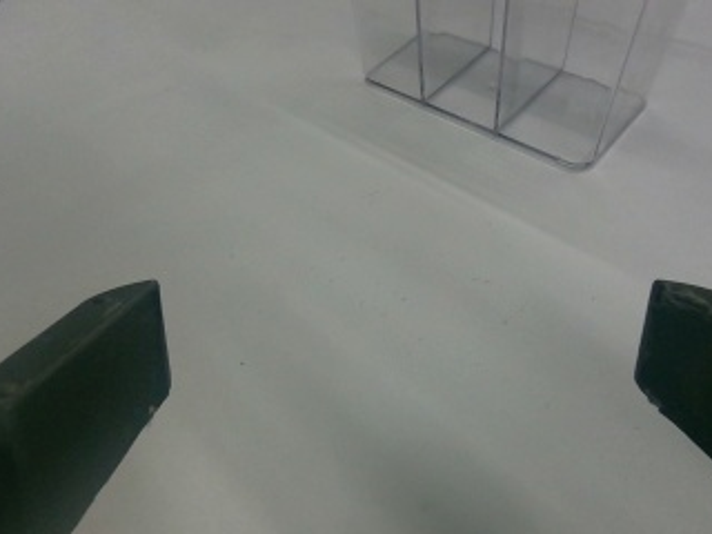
* **nearer to lens (the point at (615, 450) / the holder located at (508, 90)):** The point at (615, 450).
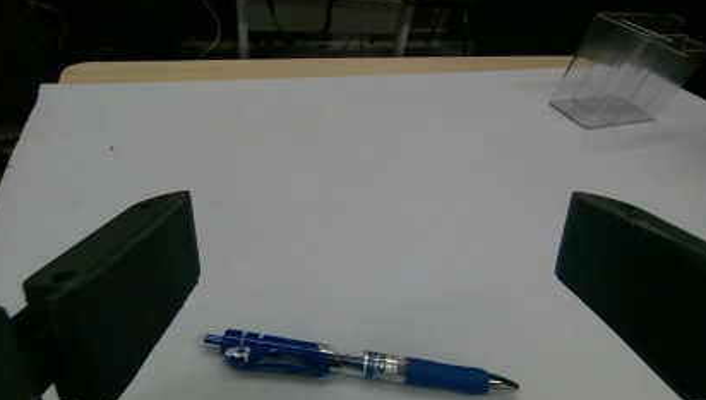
* **nearer to lens (the blue pen located at (358, 366) / the point at (391, 16)):** The blue pen located at (358, 366).
